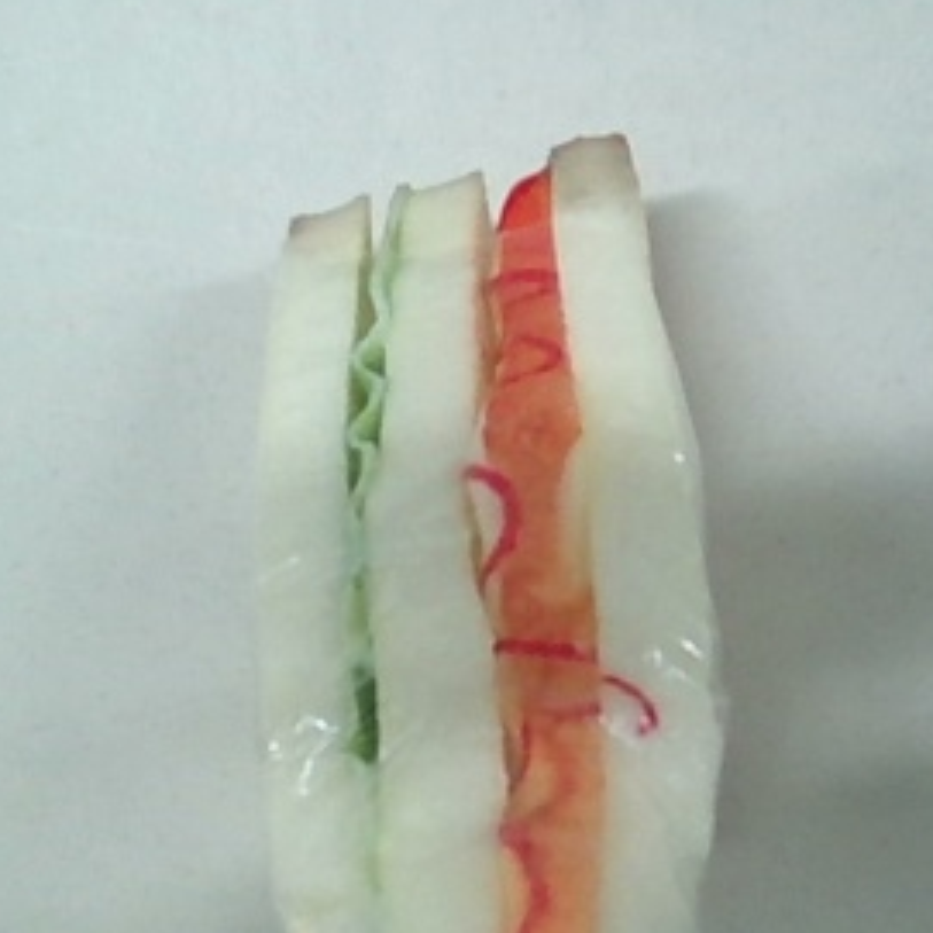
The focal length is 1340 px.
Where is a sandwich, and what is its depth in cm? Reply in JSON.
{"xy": [490, 741], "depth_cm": 12.7}
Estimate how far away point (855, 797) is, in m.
0.229
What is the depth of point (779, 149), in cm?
21.2
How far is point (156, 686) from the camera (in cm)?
22.6
